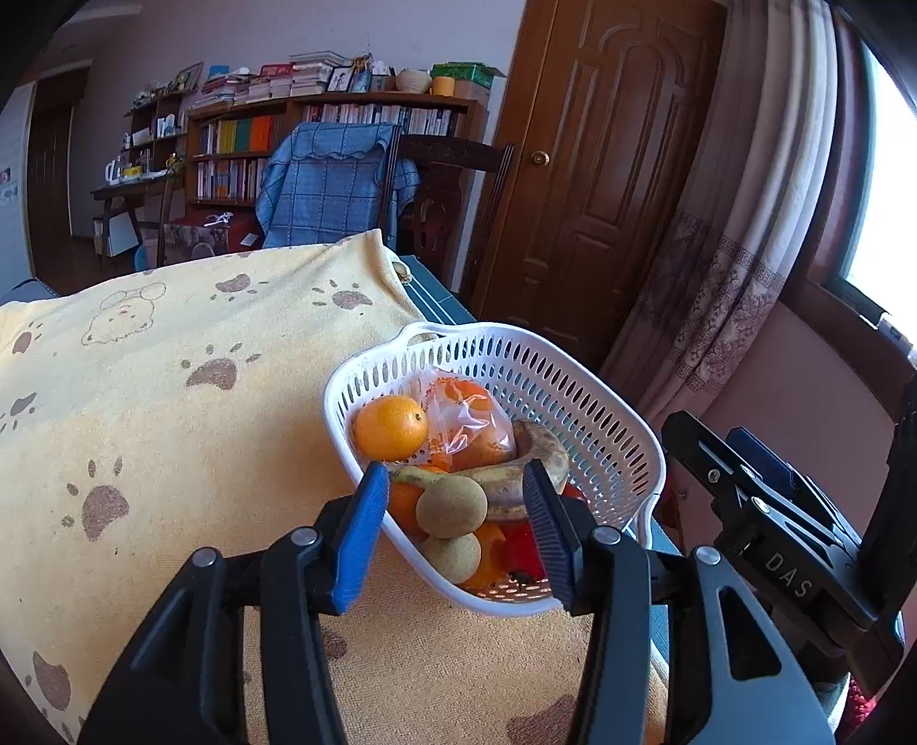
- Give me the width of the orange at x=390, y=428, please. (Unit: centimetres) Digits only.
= 4.0
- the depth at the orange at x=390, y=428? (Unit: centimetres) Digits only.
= 17.6
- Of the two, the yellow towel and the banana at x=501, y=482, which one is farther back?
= yellow towel
